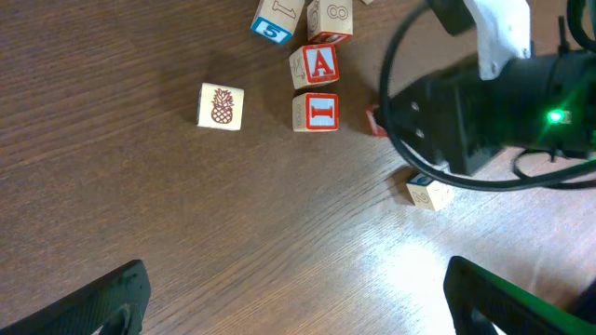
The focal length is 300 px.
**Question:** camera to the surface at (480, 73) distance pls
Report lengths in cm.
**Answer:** About 18.9 cm

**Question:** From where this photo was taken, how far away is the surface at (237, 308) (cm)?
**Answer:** About 26.6 cm

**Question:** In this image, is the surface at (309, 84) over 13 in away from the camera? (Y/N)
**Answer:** N

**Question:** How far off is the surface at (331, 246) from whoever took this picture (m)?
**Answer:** About 0.296 m

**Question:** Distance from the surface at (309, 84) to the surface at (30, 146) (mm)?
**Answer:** About 206 mm

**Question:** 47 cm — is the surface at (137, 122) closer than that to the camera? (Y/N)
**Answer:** Y

